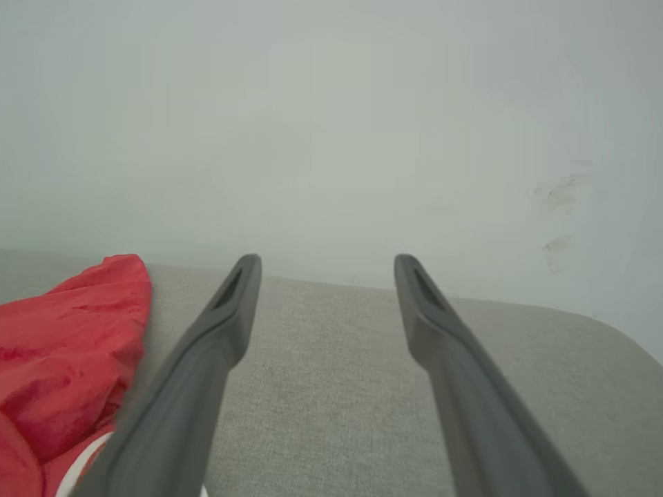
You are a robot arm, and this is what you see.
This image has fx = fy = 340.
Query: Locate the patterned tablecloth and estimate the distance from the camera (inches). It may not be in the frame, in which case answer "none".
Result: none
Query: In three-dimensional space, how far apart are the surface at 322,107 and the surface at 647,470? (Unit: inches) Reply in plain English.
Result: About 22 inches, straight-line.
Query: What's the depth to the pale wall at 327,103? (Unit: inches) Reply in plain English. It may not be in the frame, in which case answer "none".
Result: The pale wall at 327,103 sits about 21 inches away.
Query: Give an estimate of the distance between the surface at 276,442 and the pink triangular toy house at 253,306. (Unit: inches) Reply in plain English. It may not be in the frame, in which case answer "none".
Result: none
